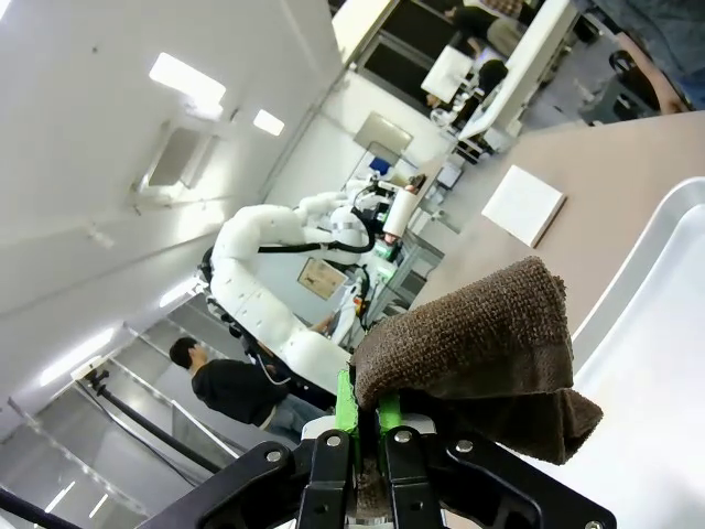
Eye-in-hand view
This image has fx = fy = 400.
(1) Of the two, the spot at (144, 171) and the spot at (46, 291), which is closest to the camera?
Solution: spot at (46, 291)
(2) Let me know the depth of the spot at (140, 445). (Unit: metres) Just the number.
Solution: 2.84
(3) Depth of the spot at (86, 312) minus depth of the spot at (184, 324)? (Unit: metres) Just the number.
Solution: -1.65
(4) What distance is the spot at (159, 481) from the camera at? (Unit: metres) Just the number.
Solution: 2.71
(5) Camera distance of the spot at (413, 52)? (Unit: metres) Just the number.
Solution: 5.52
